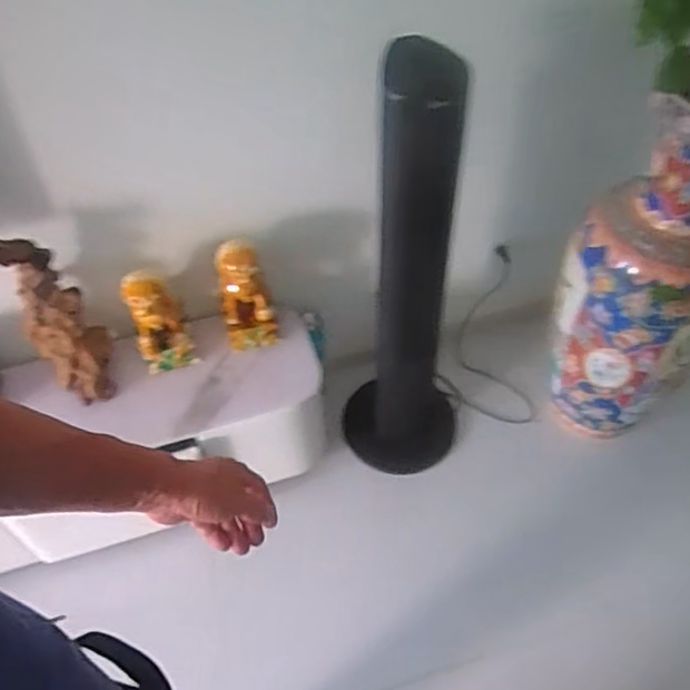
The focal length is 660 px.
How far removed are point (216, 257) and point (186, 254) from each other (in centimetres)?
12.2

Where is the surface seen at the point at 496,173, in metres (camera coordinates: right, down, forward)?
(0.353, -0.400, 1.547)

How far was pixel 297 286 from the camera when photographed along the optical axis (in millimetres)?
1587

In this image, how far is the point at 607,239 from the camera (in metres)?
1.31

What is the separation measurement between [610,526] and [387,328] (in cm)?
69.5

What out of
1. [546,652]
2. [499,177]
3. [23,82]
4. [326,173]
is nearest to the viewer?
[23,82]

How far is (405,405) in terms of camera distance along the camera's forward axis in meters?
1.69

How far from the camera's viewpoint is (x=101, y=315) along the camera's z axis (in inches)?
57.79

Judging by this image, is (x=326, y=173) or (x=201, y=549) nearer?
(x=326, y=173)

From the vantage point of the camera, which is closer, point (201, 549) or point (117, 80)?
point (117, 80)

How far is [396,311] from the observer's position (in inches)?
63.06

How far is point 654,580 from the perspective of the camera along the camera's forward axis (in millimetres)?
1448

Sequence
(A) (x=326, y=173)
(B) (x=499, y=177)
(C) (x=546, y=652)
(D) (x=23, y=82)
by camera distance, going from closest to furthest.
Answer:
1. (D) (x=23, y=82)
2. (A) (x=326, y=173)
3. (C) (x=546, y=652)
4. (B) (x=499, y=177)

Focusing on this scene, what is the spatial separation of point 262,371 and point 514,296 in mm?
763

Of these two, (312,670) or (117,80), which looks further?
(312,670)

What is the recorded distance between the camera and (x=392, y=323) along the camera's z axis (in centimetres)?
162.6

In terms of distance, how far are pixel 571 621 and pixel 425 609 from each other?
12.15 inches

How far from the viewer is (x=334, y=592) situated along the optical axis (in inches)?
58.78

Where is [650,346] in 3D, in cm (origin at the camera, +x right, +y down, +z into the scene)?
(61.6, 0.3, 134.1)

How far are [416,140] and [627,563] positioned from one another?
103.7 centimetres

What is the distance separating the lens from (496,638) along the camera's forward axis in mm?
1414

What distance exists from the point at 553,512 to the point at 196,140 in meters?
1.16

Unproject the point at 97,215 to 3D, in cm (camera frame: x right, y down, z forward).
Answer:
(-46.8, -24.5, 125.7)
